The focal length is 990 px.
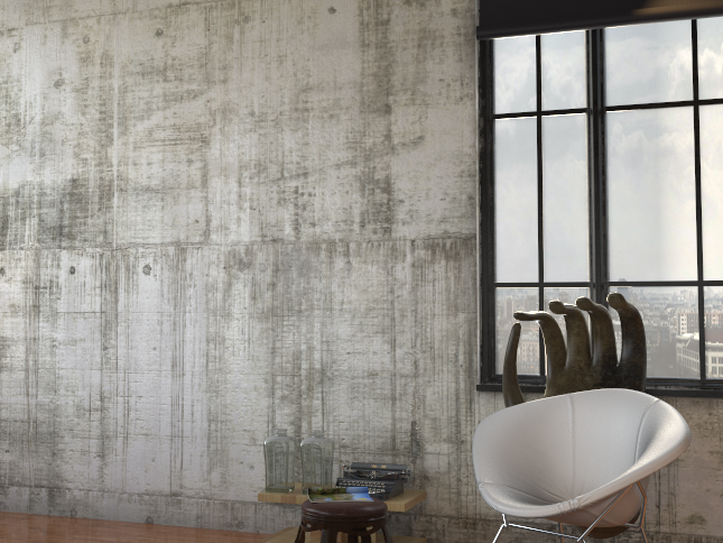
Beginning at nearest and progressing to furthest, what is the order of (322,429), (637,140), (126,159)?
1. (637,140)
2. (322,429)
3. (126,159)

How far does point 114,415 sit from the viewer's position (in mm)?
6740

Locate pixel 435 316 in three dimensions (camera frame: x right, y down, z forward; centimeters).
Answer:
(45, 28, 608)

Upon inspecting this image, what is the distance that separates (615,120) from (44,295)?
13.3 feet

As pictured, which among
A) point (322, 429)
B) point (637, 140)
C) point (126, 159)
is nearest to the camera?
point (637, 140)

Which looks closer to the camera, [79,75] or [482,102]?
[482,102]

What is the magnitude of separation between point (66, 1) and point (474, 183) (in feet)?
10.9

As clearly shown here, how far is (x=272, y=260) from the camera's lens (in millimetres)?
6439

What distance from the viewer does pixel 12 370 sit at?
7.03m

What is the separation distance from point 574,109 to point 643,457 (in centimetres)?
259

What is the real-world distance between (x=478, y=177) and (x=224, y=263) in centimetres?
176

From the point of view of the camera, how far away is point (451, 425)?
6.01m

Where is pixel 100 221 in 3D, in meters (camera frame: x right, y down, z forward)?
(-1.83, -0.35, 6.87)

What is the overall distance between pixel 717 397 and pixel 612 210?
1205 mm

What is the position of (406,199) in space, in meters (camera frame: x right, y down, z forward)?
(0.28, -0.45, 6.18)

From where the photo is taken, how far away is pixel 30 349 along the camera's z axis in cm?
699

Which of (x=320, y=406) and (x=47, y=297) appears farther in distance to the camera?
(x=47, y=297)

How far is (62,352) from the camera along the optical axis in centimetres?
690

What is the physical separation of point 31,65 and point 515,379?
423 centimetres

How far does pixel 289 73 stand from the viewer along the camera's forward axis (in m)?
6.48

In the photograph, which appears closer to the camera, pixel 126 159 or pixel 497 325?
pixel 497 325

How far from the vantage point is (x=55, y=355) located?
22.7 feet

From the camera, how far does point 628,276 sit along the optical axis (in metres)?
5.84
